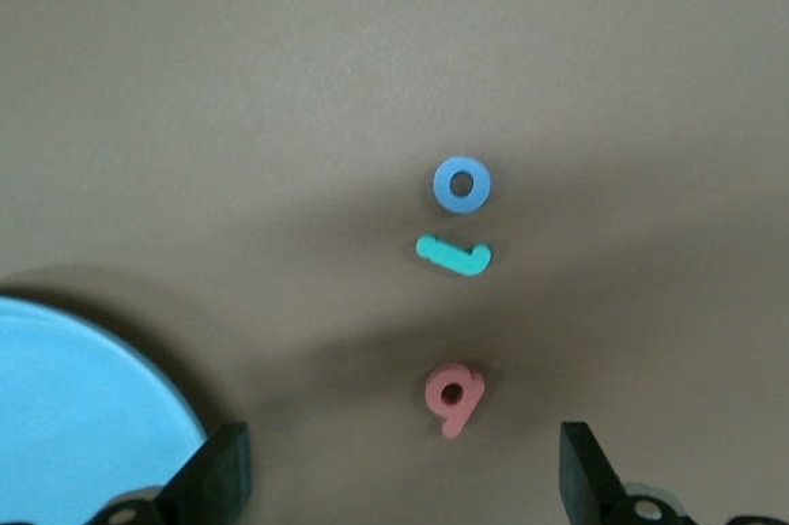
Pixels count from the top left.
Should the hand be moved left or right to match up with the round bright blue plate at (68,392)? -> left
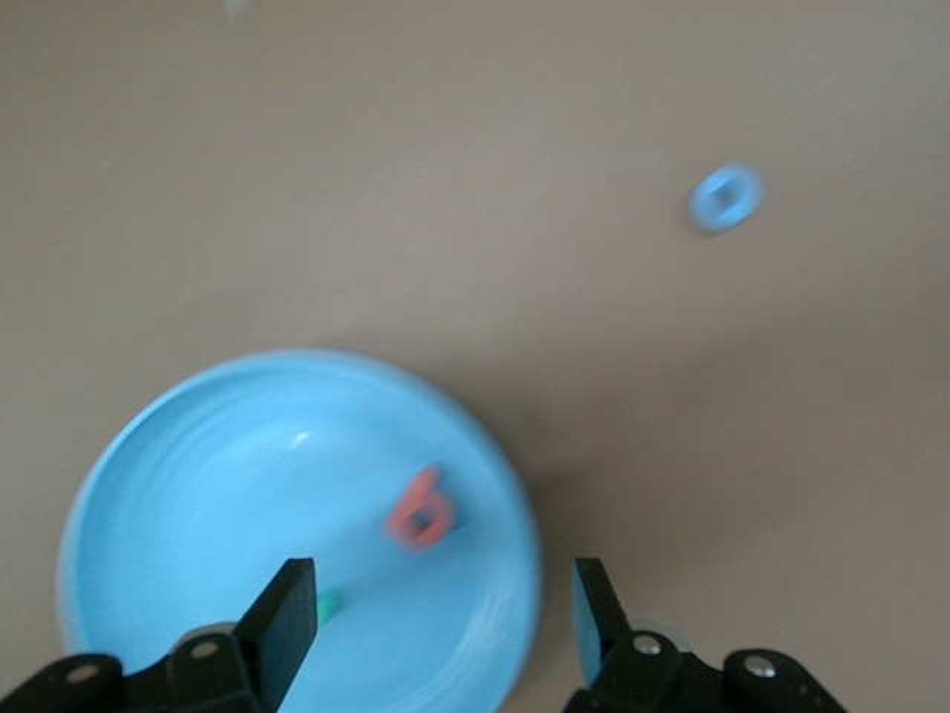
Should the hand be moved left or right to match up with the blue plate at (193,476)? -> left
